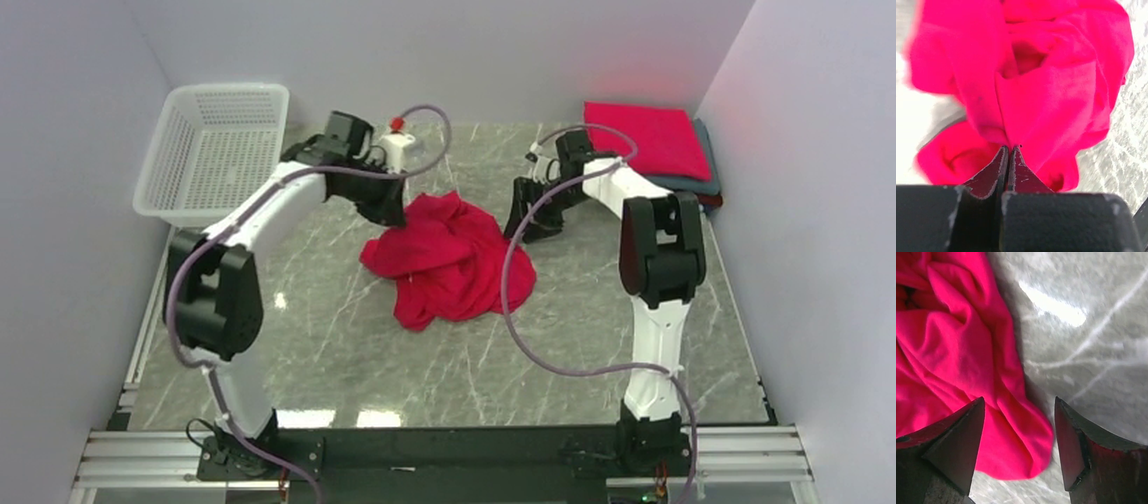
From this vantage point, how far off is point (1130, 147) in cm? Roughly is fine. Just the number. Answer: 35
From this vantage point, how far off is the red cloth at (1046, 94) in cm? Roughly is fine. Just the number. Answer: 18
From this vantage point, how far off is point (994, 146) in cm? Roughly is fine. Just the number. Answer: 24
From this vantage point, how far off is point (1014, 64) in cm? Roughly is fine. Just the number. Answer: 22
From this vantage point, how far off is point (934, 91) in cm? Roughly is fine. Just the number. Answer: 23
From this vantage point, how far off is point (1069, 96) in cm? Roughly is fine. Just the number. Answer: 19
Point (1047, 20): less than 57 centimetres from camera? Answer: Yes
